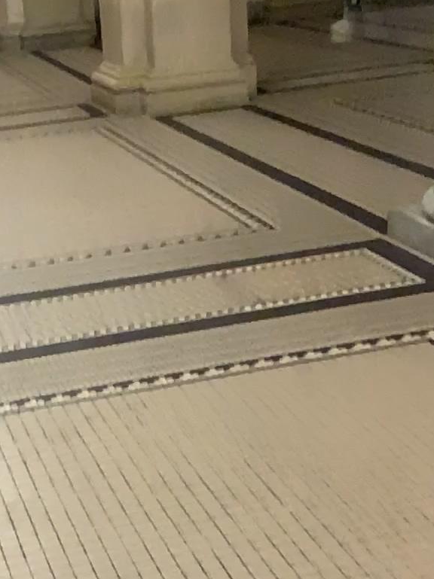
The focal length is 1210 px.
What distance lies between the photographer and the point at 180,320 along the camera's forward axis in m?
4.11

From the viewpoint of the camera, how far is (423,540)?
2633 mm

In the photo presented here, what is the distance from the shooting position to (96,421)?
11.0 feet

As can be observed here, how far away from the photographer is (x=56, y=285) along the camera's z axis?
4.47m

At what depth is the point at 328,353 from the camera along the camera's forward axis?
3739 millimetres

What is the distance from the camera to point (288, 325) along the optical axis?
13.1 ft

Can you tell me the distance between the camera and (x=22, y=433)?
3.31m

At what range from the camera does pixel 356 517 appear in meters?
2.74
